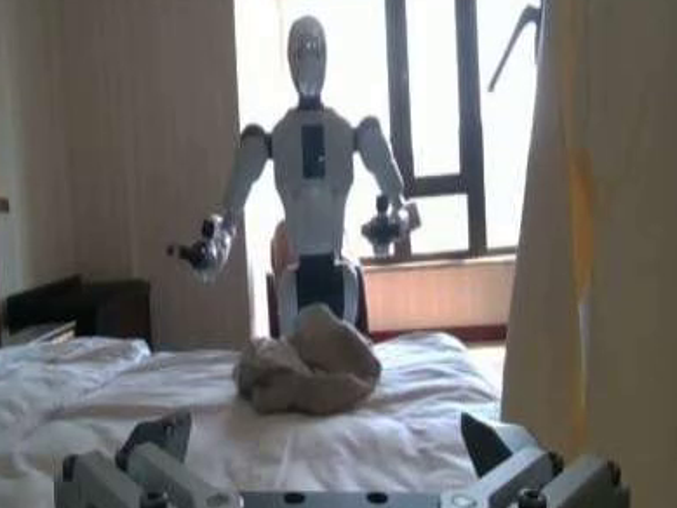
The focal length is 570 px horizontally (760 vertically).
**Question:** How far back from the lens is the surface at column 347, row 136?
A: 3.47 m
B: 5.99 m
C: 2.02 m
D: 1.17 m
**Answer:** C: 2.02 m

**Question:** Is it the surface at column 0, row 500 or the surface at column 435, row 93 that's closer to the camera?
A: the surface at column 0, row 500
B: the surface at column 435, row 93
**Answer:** A: the surface at column 0, row 500

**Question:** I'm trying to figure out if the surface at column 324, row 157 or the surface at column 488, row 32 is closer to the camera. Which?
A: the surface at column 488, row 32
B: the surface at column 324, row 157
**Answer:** B: the surface at column 324, row 157

